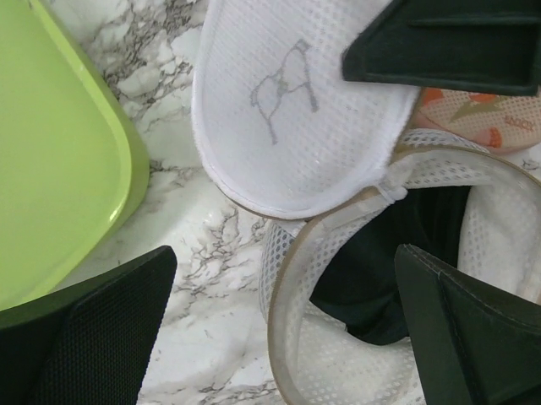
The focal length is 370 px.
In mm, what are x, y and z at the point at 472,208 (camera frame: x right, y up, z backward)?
(115, -4, -198)

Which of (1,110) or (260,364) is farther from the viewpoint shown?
(1,110)

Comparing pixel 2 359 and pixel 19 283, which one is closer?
pixel 2 359

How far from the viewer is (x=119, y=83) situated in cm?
33.8

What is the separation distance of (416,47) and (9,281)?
0.40 metres

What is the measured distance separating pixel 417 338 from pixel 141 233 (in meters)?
0.28

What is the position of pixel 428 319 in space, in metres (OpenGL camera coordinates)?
(0.049, -0.036, -0.109)

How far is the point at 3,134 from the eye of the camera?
0.36 m

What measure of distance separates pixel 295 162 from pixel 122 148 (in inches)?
4.92

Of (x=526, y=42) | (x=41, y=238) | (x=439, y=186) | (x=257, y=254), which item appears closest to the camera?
(x=526, y=42)

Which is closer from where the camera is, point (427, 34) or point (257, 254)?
point (427, 34)

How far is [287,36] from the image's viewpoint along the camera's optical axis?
188 mm

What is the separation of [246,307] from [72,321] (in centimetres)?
25.4

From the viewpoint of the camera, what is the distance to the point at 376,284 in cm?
21.1

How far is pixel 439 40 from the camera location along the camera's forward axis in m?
0.14

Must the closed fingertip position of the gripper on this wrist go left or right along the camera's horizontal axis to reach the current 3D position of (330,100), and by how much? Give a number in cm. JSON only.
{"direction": "right", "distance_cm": 2.4}

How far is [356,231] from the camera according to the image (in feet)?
0.69

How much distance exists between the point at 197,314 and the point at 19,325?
27.4cm

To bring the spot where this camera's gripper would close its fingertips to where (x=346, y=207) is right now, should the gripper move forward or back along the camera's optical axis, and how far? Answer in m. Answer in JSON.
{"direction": "forward", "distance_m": 0.045}

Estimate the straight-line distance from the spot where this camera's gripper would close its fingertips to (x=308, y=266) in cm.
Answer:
6.6

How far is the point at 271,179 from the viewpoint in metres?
0.21

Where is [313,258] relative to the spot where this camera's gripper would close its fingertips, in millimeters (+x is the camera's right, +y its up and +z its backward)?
(19, -12, -61)

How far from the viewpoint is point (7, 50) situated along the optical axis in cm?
35.0

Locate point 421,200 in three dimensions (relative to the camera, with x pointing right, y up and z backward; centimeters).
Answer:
(8.3, 0.1, -19.4)

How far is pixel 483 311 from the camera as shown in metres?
0.08

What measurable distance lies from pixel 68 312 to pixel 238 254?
244 mm

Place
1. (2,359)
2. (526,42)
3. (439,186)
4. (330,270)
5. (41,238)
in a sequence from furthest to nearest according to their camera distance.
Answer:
(41,238)
(330,270)
(439,186)
(526,42)
(2,359)
